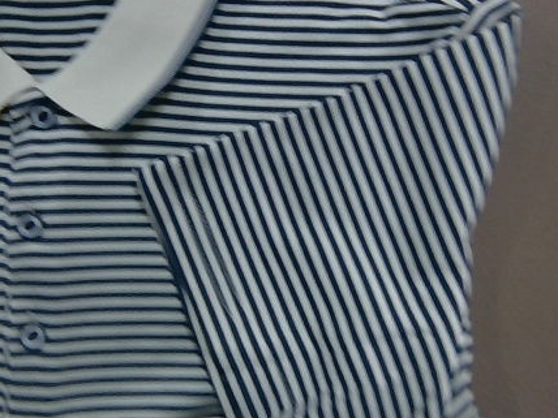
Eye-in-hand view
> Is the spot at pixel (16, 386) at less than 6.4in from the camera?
no
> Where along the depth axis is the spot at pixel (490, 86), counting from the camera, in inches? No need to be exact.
10in
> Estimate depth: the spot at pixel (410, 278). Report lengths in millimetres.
261mm
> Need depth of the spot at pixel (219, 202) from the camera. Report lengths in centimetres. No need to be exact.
27cm
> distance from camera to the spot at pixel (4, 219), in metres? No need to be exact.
0.26m
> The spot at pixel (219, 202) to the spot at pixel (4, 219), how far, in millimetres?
96mm
